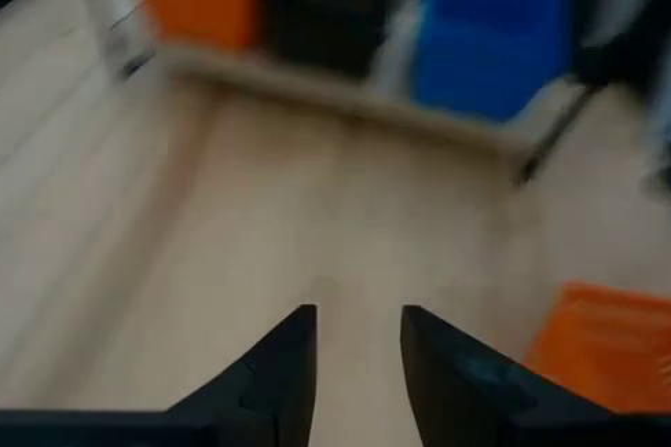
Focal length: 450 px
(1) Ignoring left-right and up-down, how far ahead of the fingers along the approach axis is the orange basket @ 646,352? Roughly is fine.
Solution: approximately 180 mm
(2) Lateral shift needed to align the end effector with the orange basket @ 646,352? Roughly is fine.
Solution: right by 223 mm
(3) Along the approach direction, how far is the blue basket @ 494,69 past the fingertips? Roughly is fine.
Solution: approximately 277 mm
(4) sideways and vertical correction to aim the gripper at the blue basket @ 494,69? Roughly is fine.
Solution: right by 121 mm, up by 71 mm
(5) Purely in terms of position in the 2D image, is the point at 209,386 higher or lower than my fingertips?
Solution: lower
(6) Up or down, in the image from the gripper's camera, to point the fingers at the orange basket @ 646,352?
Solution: down
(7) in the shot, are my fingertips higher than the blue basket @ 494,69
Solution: no
